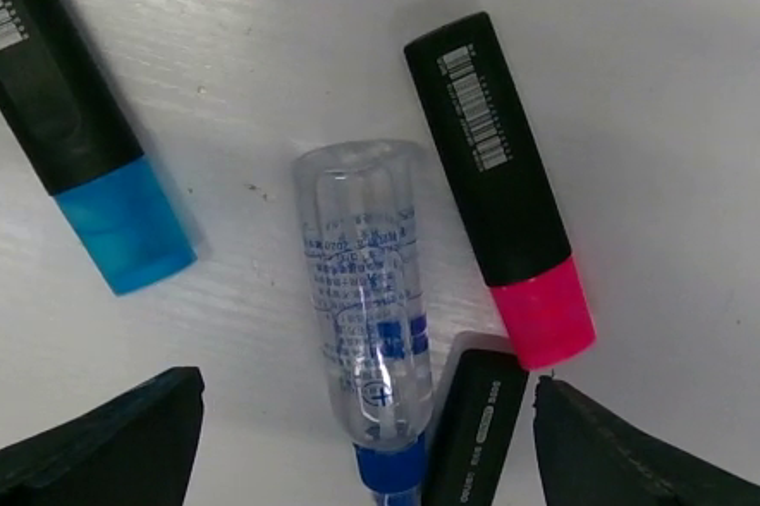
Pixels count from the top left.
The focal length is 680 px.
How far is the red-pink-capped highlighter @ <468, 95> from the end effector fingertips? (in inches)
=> The fingertips are 3.2 inches from the red-pink-capped highlighter @ <468, 95>.
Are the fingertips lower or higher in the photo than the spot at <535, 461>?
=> The fingertips are higher in the photo.
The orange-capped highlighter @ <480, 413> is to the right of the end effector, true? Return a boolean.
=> true
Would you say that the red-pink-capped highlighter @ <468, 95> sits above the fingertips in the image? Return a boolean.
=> True.
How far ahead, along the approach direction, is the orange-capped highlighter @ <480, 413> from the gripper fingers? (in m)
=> I'd say 0.033 metres.
